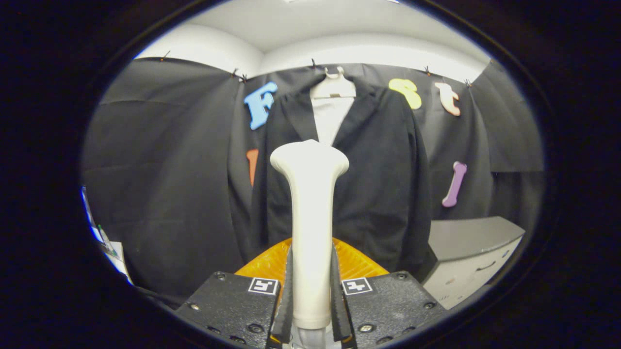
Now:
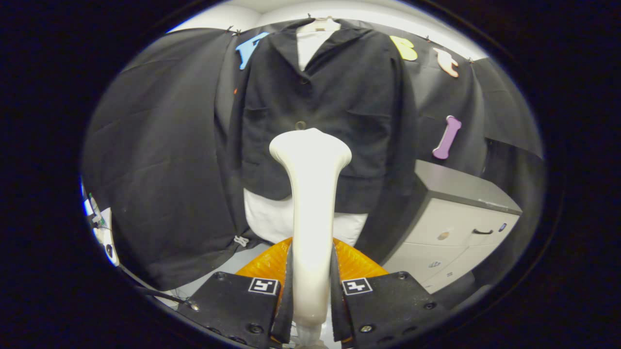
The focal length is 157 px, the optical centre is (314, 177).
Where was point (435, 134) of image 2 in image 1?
[444, 184]
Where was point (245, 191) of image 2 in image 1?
hidden
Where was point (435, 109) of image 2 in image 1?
[443, 160]
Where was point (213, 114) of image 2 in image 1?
[226, 178]
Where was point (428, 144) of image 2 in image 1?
[439, 196]
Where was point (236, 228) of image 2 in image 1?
hidden
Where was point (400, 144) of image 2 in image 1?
[418, 228]
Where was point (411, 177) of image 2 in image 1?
[426, 252]
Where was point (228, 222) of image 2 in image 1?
hidden
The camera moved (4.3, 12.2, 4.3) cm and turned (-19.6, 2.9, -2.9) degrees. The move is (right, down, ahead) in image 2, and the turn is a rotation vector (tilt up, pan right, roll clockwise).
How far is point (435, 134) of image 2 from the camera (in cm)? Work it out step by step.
Match in image 1: (444, 184)
Lens distortion: too large to triangulate
Depth by eye ≈ 61.3 cm
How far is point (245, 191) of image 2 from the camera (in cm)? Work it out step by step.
Match in image 1: hidden, so can't triangulate
Depth by eye ≈ 36.6 cm
